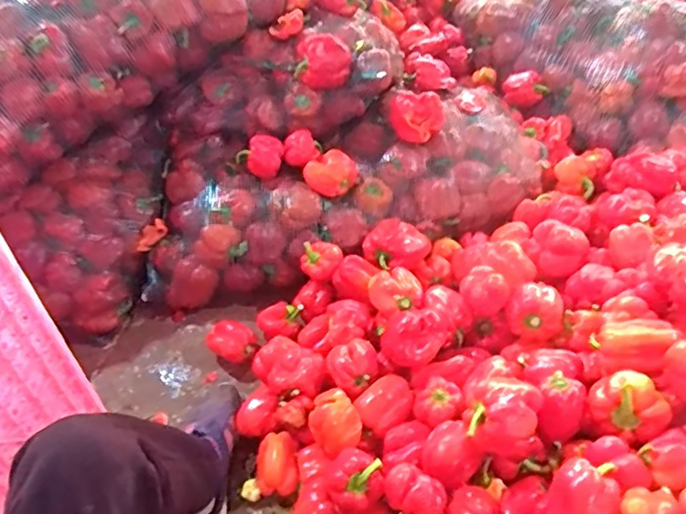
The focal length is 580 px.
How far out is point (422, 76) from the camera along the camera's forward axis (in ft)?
4.067

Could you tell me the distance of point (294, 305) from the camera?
1047 mm

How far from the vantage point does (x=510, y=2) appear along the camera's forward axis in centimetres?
144.3

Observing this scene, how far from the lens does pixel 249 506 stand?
85.4 centimetres

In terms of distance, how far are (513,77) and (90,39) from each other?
0.926 m

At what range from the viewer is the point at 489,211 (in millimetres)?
1148

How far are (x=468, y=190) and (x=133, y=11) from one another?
729 millimetres

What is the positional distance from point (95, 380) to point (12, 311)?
1.244ft

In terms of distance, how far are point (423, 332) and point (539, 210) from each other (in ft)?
1.438

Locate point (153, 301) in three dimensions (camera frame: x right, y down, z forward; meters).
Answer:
(-0.373, 0.087, 1.134)

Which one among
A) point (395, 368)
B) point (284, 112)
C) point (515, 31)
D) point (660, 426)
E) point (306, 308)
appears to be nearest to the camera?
point (660, 426)

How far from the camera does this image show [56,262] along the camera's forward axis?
1.060 m

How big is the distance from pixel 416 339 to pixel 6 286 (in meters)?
0.547

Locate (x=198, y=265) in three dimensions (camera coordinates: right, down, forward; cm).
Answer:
(-27.1, 1.6, 108.7)

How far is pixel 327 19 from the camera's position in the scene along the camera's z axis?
4.046 feet

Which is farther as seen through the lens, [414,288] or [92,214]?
[92,214]

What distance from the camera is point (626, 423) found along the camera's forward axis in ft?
2.428

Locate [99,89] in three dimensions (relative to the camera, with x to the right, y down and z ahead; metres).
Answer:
(-0.449, -0.309, 1.063)

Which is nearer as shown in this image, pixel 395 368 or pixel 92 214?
pixel 395 368

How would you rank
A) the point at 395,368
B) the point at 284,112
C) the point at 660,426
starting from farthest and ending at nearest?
the point at 284,112
the point at 395,368
the point at 660,426

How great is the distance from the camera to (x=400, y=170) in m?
1.142

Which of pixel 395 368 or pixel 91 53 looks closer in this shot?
pixel 395 368

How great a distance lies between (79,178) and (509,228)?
2.787 ft
